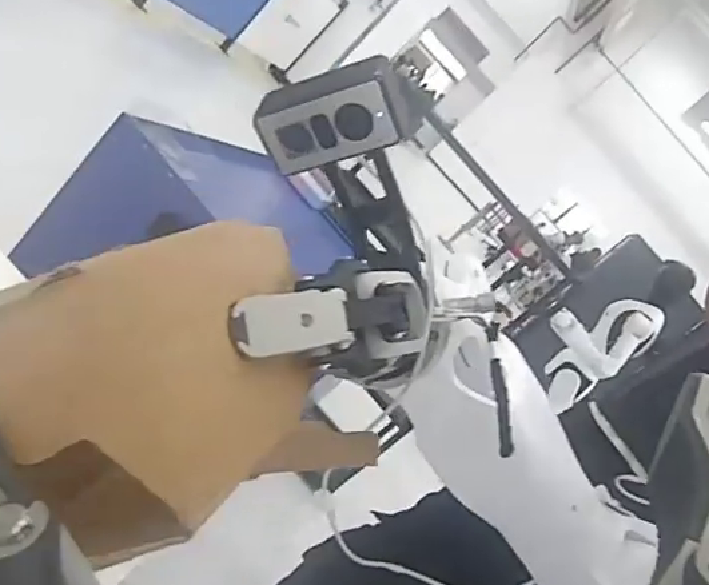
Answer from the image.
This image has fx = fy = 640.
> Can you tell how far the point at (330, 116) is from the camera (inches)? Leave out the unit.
11.8
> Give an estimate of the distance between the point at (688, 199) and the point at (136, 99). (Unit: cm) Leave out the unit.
582.2
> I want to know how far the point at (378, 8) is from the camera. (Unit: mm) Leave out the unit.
6172
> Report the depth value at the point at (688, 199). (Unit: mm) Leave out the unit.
6858
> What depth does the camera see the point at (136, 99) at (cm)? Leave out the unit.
352.5
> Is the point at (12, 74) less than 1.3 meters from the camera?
No.
